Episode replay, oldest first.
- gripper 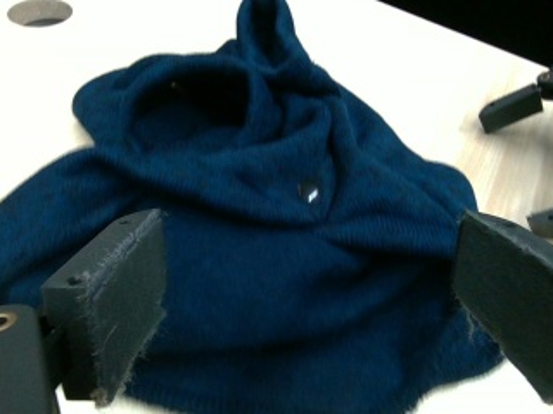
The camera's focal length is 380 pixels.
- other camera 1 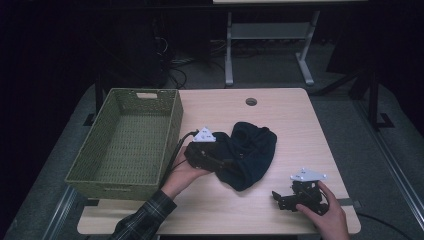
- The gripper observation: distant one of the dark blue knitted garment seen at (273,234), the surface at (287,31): The surface at (287,31).
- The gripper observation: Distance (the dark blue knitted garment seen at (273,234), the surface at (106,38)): 25.4 cm.
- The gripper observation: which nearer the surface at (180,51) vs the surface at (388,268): The surface at (388,268).
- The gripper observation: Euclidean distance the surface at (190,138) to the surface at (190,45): 15.4 cm.
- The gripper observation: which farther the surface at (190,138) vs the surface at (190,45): The surface at (190,45).
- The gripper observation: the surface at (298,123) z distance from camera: 18.9 cm.
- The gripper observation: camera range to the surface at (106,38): 30.2 cm.
